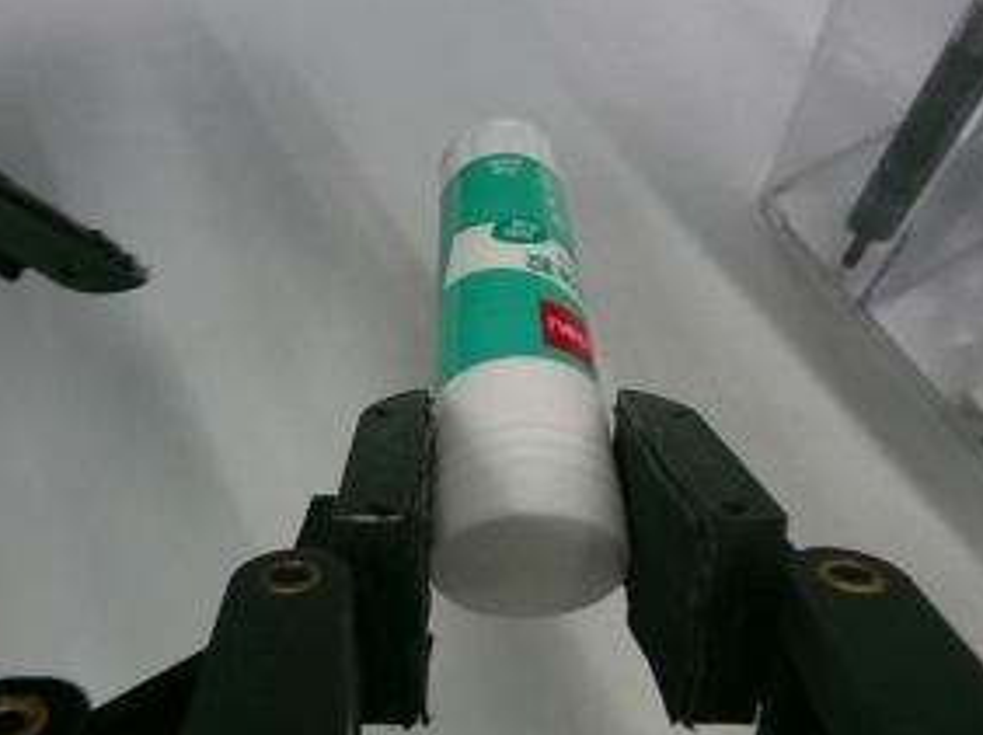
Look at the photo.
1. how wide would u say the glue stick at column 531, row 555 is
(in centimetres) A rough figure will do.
2
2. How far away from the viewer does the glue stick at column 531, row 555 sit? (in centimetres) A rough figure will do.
8
